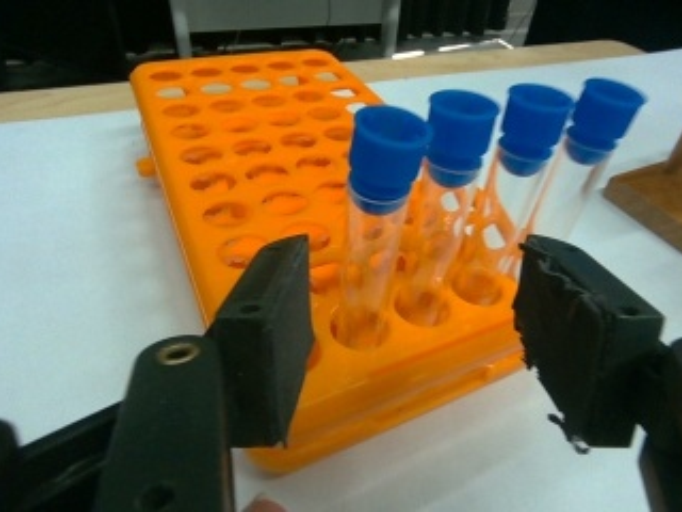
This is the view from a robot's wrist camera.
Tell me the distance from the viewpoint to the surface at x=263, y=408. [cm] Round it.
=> 8 cm
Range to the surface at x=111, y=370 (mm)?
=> 183 mm
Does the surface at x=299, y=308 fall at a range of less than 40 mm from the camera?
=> No
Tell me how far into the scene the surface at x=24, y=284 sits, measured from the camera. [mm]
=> 213 mm
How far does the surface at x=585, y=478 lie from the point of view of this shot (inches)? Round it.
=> 6 in
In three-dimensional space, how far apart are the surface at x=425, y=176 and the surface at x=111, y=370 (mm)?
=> 143 mm
